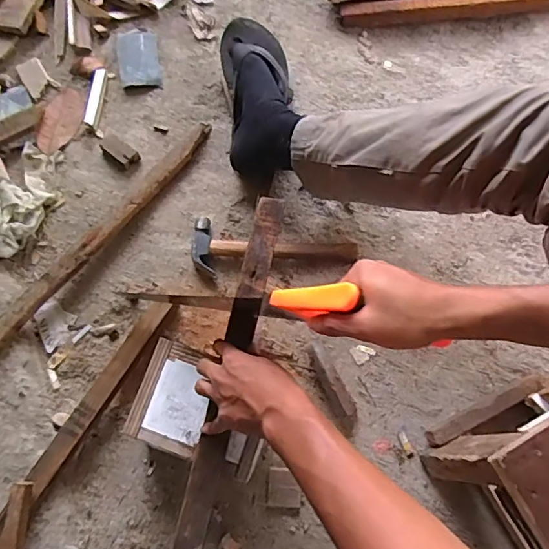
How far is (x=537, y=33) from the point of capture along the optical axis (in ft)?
2.898

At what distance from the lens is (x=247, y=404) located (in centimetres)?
47.5

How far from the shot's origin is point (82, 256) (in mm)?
718

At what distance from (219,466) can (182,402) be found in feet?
0.278

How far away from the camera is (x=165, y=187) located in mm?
789

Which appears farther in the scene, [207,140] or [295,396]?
[207,140]

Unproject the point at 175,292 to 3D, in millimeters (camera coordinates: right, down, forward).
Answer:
(-148, 26, 742)

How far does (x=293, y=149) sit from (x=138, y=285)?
0.990ft

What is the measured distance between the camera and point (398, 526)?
31.8 centimetres

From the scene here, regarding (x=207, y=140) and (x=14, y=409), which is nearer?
(x=14, y=409)

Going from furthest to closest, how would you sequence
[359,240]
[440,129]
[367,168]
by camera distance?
[359,240], [367,168], [440,129]

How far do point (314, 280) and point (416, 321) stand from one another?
14.42 inches

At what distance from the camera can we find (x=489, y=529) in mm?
634

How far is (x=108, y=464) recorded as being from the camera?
66.7 cm

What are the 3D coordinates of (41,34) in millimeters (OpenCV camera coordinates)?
(-415, -428, 887)

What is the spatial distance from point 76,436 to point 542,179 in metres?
0.612

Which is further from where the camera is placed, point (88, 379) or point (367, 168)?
point (88, 379)

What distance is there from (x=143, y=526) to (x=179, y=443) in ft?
0.487

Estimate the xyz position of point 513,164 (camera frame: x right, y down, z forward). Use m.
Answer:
(0.239, -0.110, 0.496)

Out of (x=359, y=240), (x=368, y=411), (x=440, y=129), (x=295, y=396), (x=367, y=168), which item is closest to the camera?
(x=295, y=396)

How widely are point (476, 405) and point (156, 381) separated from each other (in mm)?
434

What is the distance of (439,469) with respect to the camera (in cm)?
59.5

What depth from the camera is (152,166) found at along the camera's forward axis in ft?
2.666
